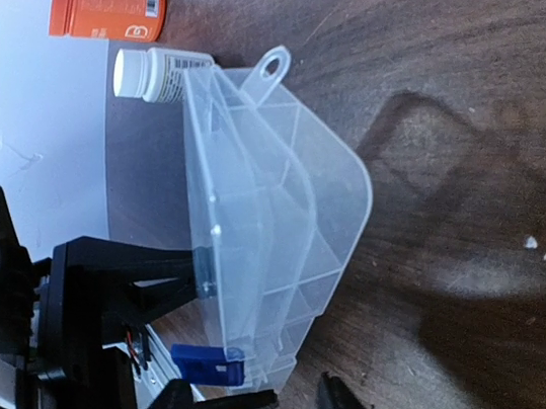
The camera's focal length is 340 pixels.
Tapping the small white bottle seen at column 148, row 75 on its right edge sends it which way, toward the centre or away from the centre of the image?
away from the centre
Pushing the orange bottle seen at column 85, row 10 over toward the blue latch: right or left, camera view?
right
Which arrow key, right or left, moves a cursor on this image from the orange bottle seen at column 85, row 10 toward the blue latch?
right
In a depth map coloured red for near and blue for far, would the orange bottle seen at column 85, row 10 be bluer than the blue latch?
yes
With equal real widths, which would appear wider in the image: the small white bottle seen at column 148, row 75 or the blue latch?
the blue latch
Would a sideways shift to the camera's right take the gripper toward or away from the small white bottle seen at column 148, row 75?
away from
